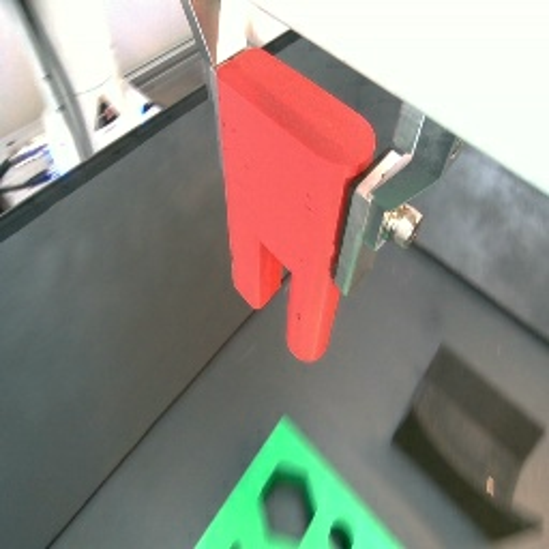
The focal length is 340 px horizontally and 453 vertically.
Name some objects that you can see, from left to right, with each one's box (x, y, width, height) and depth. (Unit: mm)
- green board with holes: [197, 418, 204, 131]; 305 mm
- black plastic block: [395, 347, 150, 191]; 383 mm

